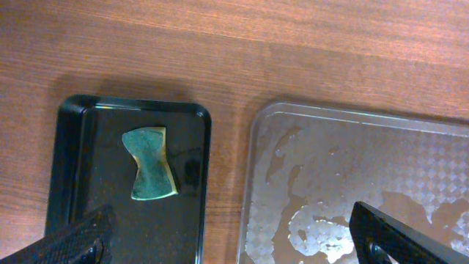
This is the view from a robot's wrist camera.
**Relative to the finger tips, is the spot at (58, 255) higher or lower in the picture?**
Lower

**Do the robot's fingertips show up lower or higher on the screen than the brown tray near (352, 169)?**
Lower

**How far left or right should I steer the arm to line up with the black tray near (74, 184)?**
215 millimetres to the left

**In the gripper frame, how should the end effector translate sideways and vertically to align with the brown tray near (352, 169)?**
177 millimetres to the right and 135 millimetres down

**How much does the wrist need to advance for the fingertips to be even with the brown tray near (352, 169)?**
Approximately 227 millimetres

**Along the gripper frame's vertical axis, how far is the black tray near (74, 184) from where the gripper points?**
129 millimetres down

